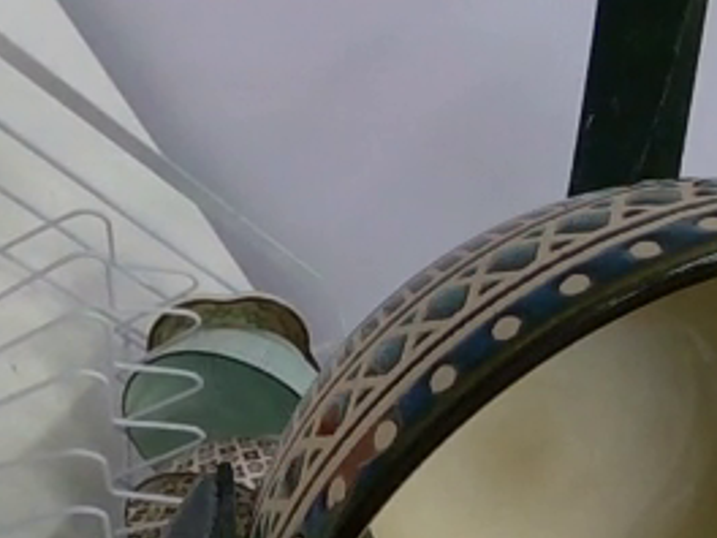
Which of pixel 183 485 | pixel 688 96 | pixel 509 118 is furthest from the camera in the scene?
pixel 509 118

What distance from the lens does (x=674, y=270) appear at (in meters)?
0.100

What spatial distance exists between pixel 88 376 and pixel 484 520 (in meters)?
0.445

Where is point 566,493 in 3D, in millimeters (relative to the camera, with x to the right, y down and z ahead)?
(33, 36, 168)

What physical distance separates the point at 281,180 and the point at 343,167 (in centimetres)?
4.9

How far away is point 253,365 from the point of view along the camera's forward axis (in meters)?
0.493

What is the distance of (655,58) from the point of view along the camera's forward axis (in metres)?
0.218

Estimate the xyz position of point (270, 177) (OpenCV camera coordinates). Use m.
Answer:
(-0.066, -0.066, 0.798)

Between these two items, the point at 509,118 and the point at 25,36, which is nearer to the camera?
the point at 25,36

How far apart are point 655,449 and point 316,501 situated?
8.1cm

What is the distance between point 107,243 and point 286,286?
0.198 metres

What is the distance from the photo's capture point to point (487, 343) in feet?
0.333

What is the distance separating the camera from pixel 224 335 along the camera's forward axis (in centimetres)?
50.9

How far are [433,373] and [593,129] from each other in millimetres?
132

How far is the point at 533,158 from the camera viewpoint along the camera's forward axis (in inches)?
29.67

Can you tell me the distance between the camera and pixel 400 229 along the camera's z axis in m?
0.792

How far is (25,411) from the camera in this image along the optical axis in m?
0.522

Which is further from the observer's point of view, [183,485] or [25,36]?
[25,36]

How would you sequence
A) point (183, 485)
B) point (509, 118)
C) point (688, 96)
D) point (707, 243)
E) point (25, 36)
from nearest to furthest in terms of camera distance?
1. point (707, 243)
2. point (688, 96)
3. point (183, 485)
4. point (25, 36)
5. point (509, 118)

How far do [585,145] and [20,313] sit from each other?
40.2 cm

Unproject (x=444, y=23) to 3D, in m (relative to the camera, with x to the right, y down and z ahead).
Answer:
(0.057, -0.162, 0.733)

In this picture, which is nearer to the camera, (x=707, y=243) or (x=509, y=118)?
(x=707, y=243)

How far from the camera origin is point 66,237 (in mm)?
620
